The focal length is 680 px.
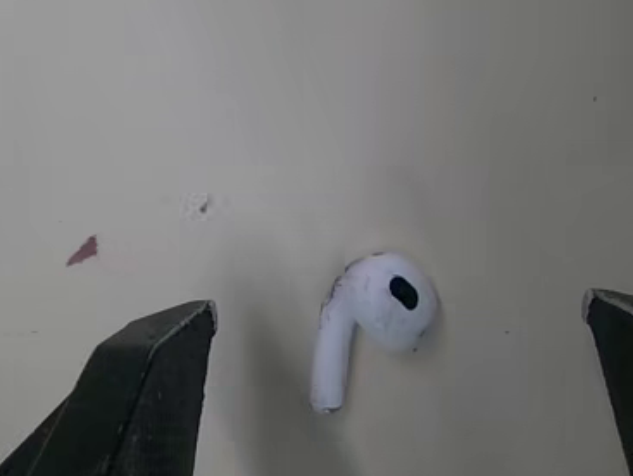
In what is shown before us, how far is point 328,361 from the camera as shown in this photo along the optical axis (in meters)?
0.112

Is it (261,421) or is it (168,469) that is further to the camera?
(261,421)

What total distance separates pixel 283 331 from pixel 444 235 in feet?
0.107

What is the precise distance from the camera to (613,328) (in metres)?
0.090

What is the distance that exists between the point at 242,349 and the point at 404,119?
0.049 metres

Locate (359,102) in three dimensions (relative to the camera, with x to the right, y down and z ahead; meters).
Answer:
(0.008, -0.023, 0.113)

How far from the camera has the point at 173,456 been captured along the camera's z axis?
0.082 m

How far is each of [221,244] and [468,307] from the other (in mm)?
44

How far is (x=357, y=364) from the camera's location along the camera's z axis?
0.117 m

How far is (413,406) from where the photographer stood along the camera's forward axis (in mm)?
117

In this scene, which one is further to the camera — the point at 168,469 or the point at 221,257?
the point at 221,257

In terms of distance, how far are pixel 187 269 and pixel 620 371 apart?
7.2 centimetres

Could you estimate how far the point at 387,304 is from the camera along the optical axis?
109 mm

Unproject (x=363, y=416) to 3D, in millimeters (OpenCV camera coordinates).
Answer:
(8, 32, 118)

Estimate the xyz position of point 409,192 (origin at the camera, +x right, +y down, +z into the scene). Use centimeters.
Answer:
(1.6, -0.8, 11.3)

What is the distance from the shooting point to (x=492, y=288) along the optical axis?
113 mm

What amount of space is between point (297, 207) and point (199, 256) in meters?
0.019

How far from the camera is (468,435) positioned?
116 mm

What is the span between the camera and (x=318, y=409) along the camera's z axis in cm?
11.7
